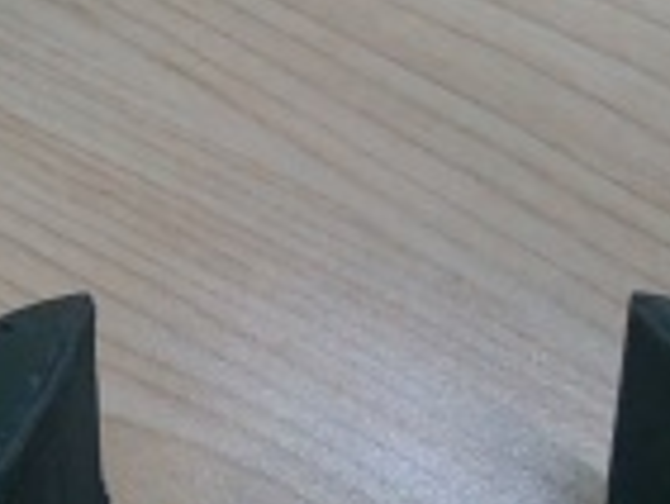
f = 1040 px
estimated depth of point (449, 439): 0.123 meters.
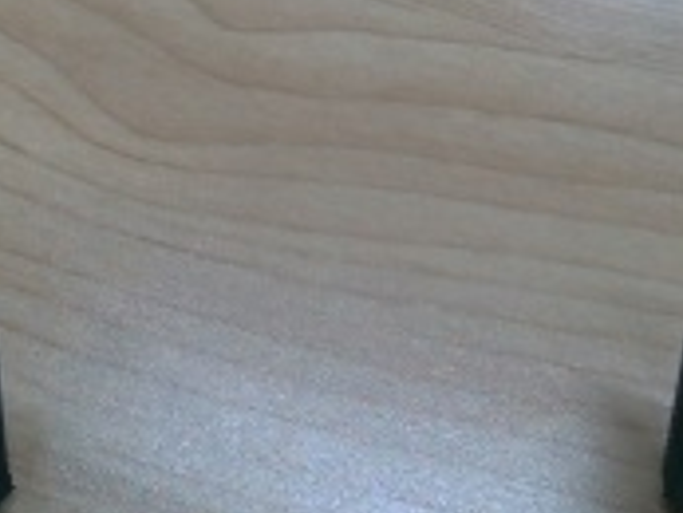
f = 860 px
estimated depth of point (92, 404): 0.104 meters.
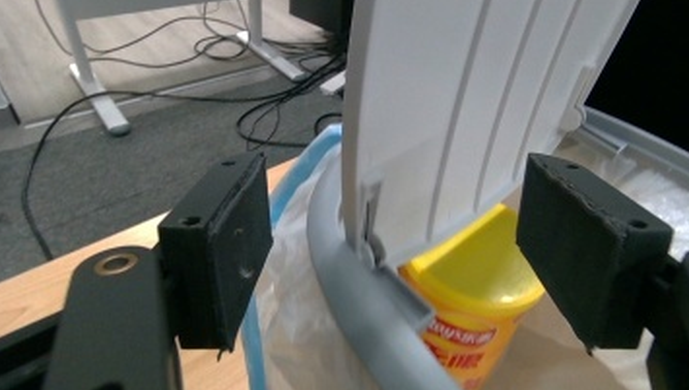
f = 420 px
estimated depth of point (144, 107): 1.632 meters.
